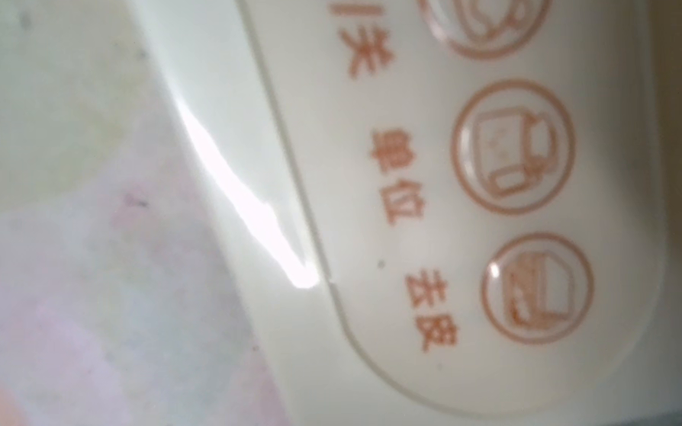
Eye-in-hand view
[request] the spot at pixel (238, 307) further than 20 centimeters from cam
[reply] no
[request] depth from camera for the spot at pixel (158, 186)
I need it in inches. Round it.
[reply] 3
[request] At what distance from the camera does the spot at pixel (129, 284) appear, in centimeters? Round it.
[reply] 9
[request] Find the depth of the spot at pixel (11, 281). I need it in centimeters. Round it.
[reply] 9
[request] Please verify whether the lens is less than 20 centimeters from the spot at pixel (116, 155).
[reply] yes
